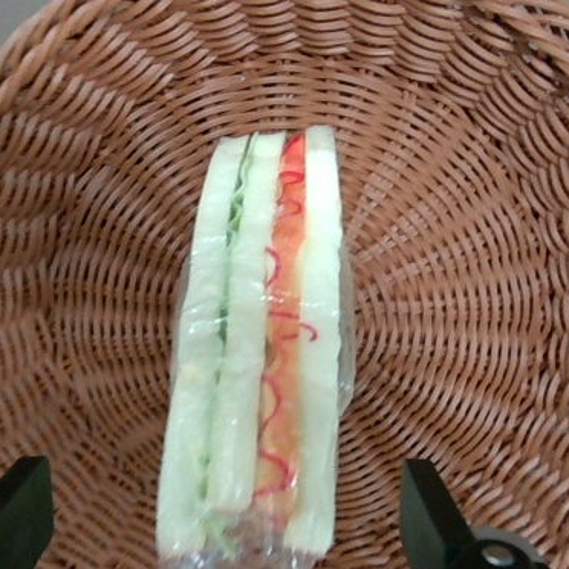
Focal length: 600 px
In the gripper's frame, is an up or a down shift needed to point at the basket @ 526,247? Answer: up
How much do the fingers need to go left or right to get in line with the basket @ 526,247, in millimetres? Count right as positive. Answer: +119
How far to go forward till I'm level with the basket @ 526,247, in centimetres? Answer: 9.6
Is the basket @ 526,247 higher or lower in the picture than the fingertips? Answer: higher
